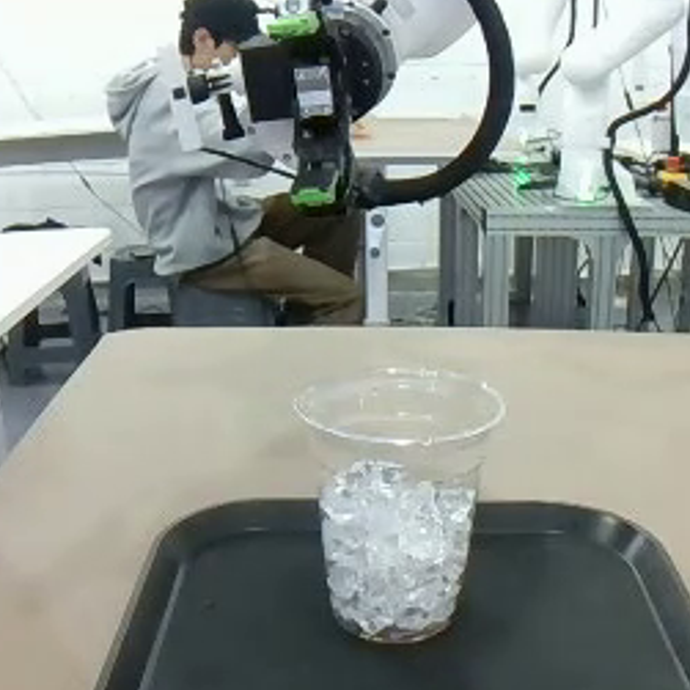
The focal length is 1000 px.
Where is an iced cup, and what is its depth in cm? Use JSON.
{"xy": [372, 518], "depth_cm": 40.8}
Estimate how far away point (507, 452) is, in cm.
64.4
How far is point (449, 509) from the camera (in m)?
0.41
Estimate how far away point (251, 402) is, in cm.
74.0
